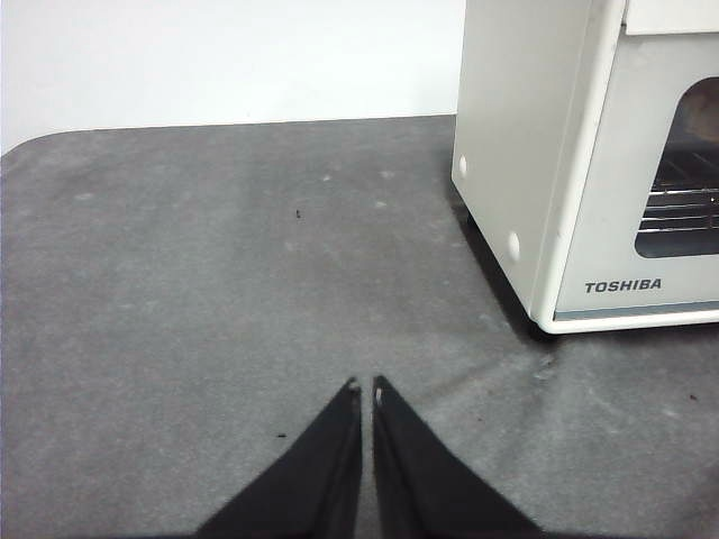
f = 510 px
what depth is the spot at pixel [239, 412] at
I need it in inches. 10.7 in
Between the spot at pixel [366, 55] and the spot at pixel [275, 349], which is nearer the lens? The spot at pixel [275, 349]
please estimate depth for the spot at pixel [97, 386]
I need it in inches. 11.4 in
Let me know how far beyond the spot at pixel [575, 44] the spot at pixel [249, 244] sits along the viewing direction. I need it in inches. 8.2 in
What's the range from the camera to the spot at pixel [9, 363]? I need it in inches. 12.0 in
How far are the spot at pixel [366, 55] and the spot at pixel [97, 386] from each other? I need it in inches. 20.9 in
